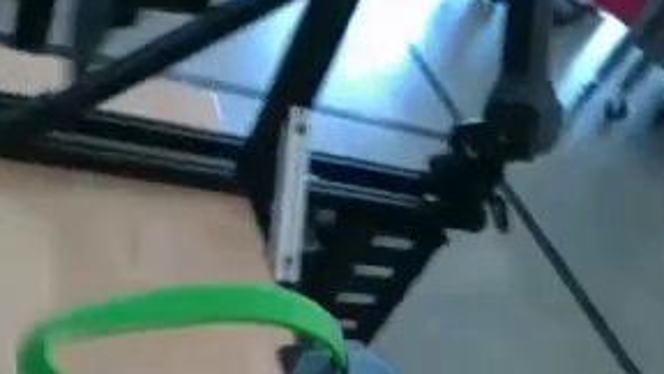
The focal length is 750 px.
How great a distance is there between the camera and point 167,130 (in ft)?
2.358

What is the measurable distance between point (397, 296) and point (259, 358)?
0.339 m

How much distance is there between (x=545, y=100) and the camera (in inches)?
30.40

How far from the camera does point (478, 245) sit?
2575 mm

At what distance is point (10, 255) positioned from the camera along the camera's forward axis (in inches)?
20.84

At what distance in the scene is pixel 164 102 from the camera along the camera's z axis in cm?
76.9

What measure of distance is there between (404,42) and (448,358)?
1.795m

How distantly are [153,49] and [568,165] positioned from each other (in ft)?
10.216

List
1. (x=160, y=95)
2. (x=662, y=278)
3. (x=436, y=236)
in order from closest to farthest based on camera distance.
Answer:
(x=160, y=95) → (x=436, y=236) → (x=662, y=278)

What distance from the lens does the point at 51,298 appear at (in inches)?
20.25

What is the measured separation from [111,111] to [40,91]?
0.232 ft

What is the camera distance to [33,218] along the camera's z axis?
0.570 m

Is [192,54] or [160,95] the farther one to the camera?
[160,95]

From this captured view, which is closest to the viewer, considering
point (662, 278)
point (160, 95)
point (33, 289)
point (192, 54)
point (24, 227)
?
point (33, 289)

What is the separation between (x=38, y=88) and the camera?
700 mm

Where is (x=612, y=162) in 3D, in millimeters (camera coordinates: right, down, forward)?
(1322, -107, 3712)

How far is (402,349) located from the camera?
1974 millimetres

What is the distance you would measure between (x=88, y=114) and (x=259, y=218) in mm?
185

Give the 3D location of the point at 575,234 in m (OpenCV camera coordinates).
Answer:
(0.925, 0.187, 2.960)

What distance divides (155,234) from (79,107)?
12.8 cm

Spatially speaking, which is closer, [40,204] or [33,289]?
[33,289]

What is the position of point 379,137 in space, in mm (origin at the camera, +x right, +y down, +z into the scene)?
(157, -169, 2671)

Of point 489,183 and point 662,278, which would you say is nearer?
point 489,183
